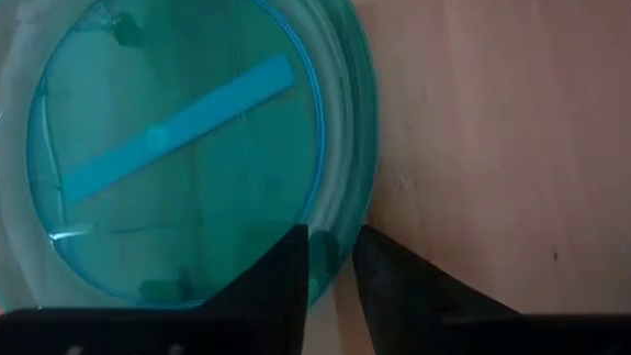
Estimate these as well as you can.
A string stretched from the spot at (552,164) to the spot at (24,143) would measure 18.3 cm.
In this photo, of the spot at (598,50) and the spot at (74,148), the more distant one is the spot at (74,148).
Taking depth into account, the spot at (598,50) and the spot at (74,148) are 17.2 cm apart.
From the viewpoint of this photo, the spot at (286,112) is 11.1 cm away.
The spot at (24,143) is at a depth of 13.4 cm.
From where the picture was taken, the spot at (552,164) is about 10.0 cm away.
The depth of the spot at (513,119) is 10.2 cm.
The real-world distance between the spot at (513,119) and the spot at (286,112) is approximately 6.6 cm.
